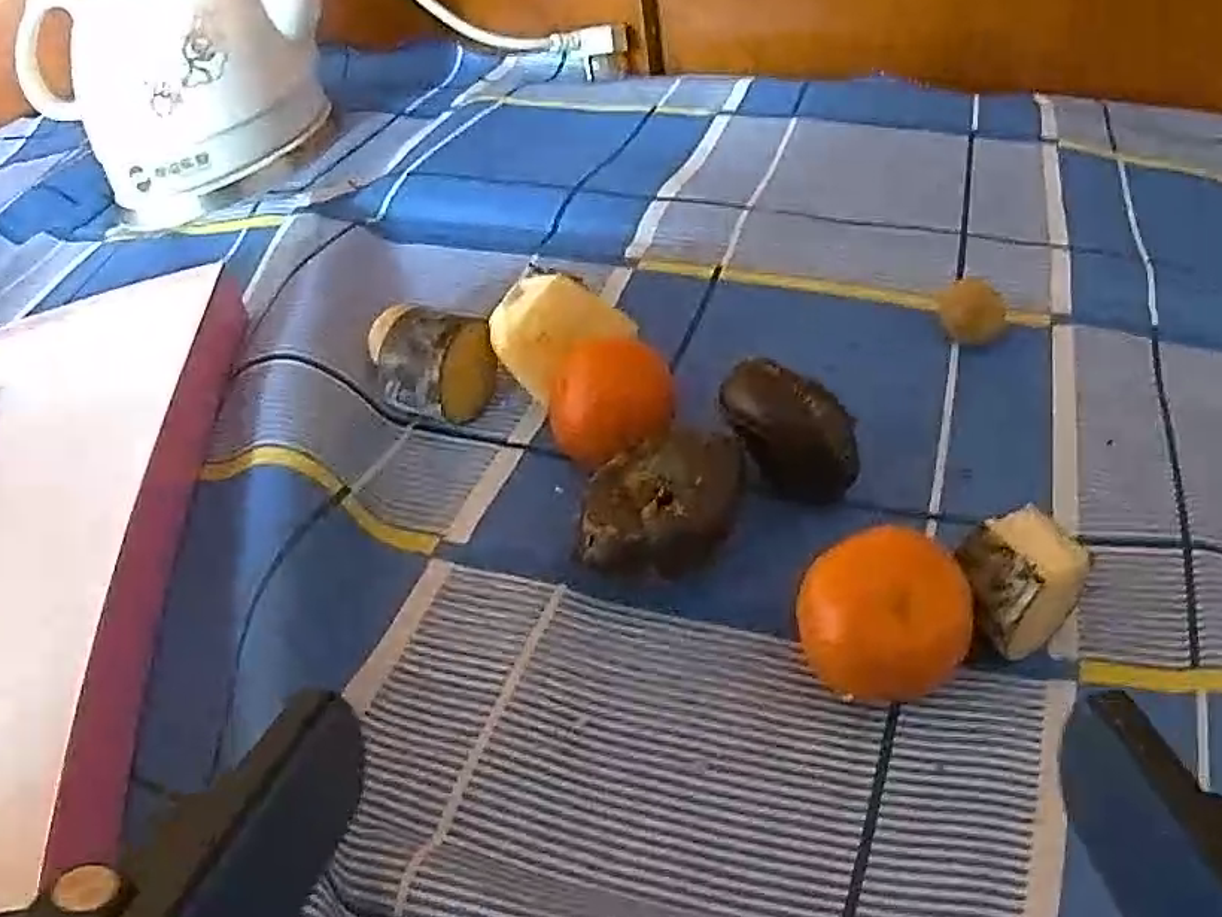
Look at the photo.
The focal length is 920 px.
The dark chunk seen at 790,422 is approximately 28 millimeters in width.
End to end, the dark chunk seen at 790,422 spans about 46 millimeters.
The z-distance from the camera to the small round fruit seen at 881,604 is 199 millimeters.
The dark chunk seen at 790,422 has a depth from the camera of 248 millimeters.
